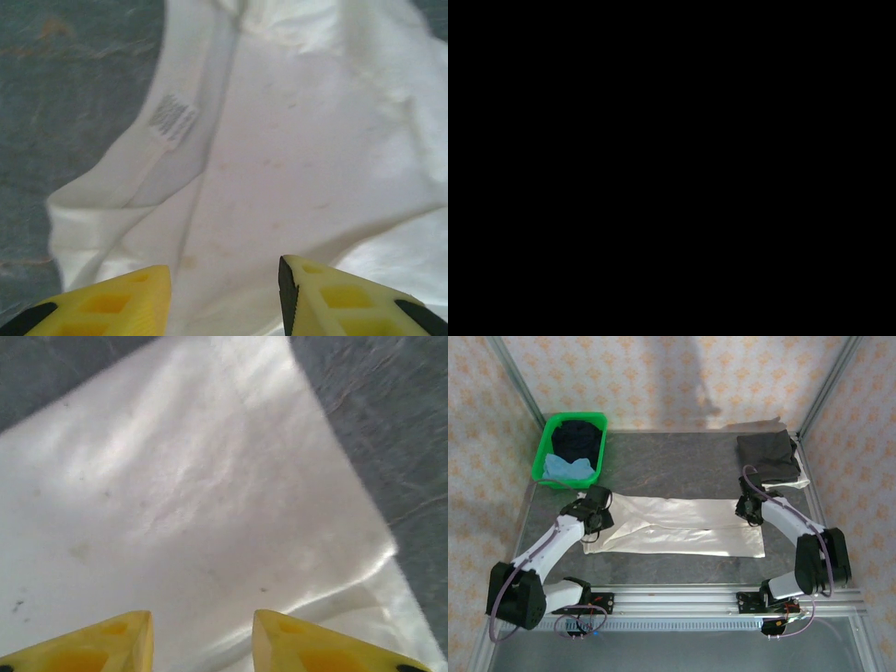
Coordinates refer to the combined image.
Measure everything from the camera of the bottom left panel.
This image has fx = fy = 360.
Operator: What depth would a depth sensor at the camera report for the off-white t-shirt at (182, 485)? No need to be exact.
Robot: 6 inches
